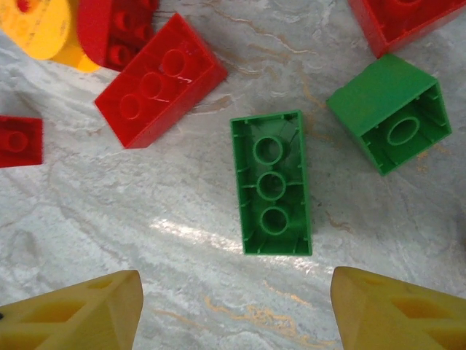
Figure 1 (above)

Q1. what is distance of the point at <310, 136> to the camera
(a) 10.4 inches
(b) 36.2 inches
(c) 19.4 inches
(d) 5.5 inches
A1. (d)

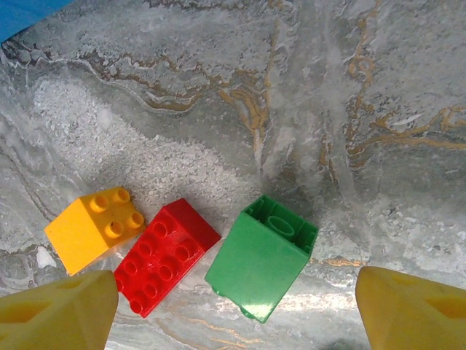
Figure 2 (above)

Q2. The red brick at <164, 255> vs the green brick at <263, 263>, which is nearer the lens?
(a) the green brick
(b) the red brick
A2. (a)

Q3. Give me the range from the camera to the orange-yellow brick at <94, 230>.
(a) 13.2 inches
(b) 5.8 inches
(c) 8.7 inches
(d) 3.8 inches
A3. (b)

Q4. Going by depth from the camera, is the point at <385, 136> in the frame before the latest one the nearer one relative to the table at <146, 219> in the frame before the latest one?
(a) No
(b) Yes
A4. (b)

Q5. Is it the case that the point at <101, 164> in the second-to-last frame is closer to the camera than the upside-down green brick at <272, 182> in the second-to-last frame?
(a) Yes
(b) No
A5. (b)

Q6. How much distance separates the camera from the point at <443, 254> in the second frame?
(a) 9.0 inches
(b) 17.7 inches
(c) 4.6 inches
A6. (c)

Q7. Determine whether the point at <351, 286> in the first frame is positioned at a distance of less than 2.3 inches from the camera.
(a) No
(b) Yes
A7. (a)

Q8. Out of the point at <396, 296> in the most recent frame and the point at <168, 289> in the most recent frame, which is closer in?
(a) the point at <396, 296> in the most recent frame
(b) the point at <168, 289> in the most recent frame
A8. (a)

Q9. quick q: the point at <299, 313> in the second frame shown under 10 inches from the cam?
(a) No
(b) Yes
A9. (b)

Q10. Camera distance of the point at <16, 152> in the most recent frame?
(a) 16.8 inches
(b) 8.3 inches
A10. (b)

